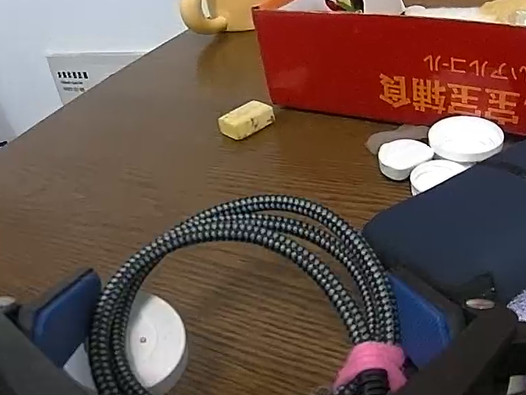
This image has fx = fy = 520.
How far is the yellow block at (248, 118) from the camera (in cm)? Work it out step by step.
Actual span: about 3.8 cm
Edge pixels: (221, 133), (272, 107)
Span in the image = sqrt((272 - 221)^2 + (133 - 107)^2) = 57 px
Depth = focal length * actual span / span in the image = 520 * 3.8 / 57 = 34.7 cm
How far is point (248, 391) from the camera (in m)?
0.172
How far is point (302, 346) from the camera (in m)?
0.185
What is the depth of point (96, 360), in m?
0.117
